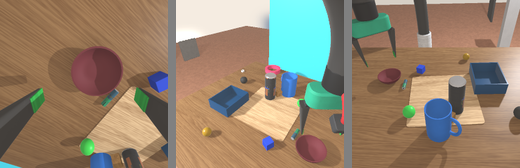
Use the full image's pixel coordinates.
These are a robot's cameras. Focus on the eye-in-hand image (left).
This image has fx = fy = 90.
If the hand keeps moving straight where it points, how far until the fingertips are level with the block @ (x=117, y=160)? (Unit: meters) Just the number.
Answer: 0.089
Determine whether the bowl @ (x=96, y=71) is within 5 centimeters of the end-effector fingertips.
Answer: No
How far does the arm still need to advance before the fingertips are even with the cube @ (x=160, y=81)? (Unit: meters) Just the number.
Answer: 0.077
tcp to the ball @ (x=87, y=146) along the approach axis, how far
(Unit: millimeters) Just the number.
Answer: 74
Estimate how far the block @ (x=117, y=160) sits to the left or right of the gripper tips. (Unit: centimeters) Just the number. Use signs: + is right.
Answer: +9.1
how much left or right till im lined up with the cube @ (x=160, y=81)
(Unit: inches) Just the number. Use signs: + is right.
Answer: +5.6
